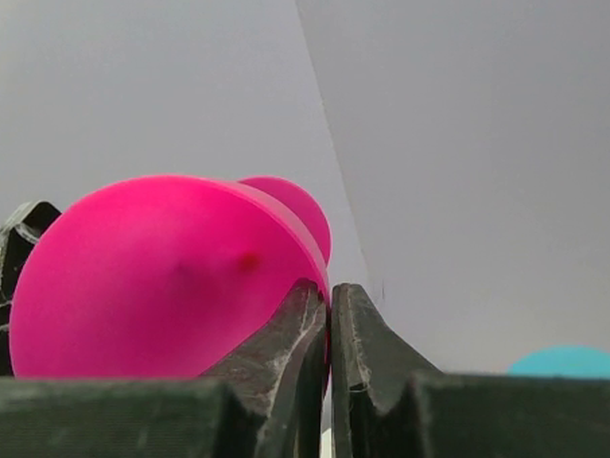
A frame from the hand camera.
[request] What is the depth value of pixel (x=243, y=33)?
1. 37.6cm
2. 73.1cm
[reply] 2. 73.1cm
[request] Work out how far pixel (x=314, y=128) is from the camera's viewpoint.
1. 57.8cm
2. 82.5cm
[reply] 2. 82.5cm
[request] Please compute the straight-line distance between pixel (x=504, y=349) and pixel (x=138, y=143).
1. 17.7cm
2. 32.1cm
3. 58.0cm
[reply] 3. 58.0cm
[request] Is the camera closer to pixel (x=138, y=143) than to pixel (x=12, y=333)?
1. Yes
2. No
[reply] 2. No
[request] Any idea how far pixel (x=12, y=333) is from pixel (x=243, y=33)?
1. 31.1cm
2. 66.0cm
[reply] 2. 66.0cm
